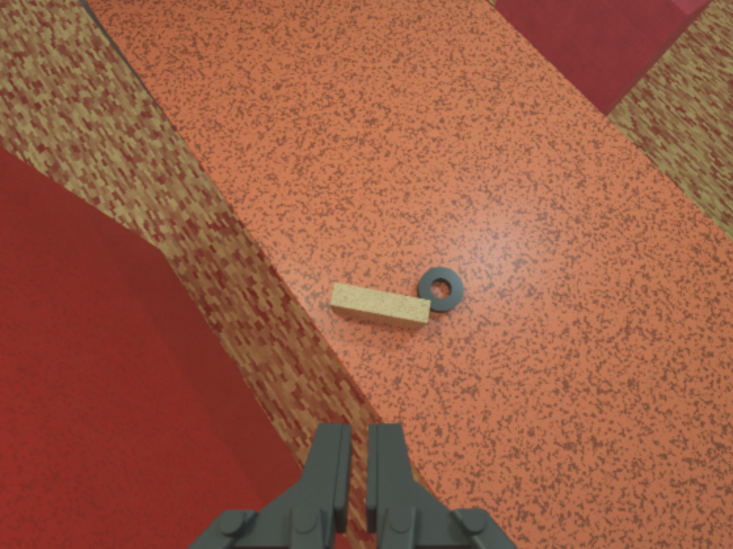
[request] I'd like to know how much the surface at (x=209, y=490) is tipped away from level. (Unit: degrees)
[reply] about 90°
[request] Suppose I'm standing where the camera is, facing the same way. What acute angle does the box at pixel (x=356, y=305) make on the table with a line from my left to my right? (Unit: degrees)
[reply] about 11°
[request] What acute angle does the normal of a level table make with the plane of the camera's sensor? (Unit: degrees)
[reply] about 73°
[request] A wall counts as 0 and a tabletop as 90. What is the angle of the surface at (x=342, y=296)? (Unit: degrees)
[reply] about 90°
